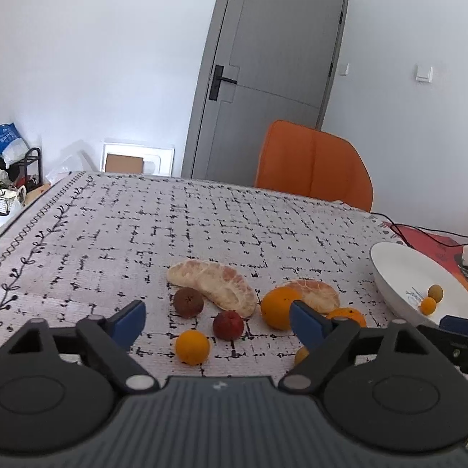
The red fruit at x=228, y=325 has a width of 1 inch.
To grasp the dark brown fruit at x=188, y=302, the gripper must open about 1 inch.
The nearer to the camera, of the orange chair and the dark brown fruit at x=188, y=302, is the dark brown fruit.
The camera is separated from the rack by 51 inches.
